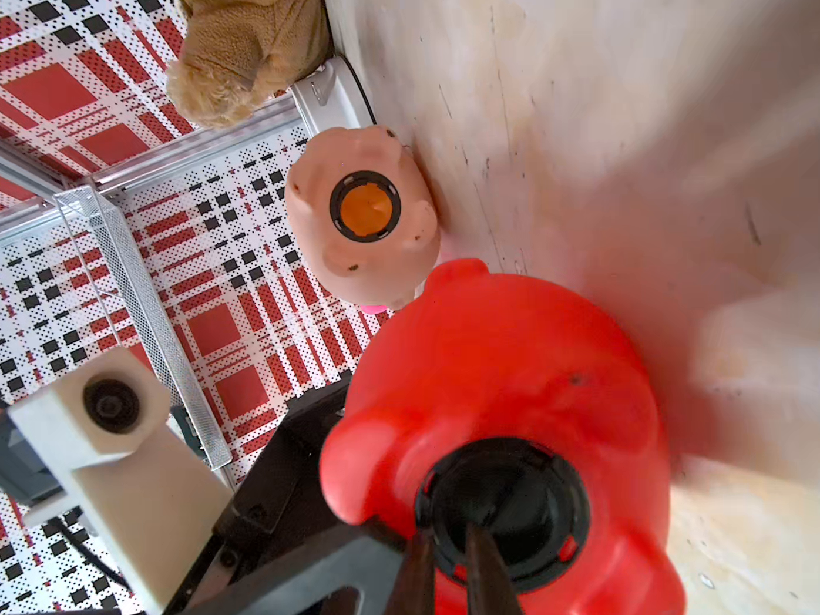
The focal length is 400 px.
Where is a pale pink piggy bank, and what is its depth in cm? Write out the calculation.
Location: (358, 197)
Endpoints: (297, 243), (429, 194)
Apparent span = sqrt((429 - 297)**2 + (243 - 194)**2) = 141 px
Actual span ~ 9.3 cm
Distance = focal length * actual span / apparent span = 400 * 9.3 / 141 = 26.4 cm
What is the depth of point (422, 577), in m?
0.079
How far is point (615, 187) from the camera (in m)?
0.111
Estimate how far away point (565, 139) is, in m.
0.122
